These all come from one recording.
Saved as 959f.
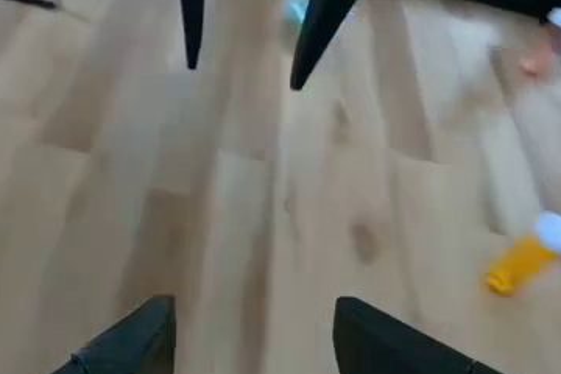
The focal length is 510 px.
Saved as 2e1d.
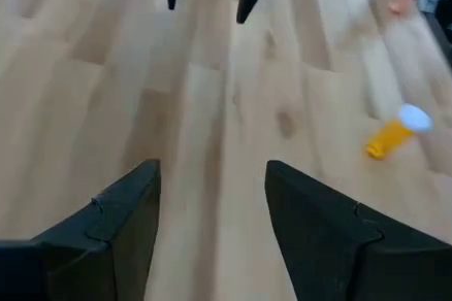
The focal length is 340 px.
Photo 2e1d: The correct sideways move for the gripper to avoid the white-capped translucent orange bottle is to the left.
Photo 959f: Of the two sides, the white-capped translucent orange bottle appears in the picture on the right.
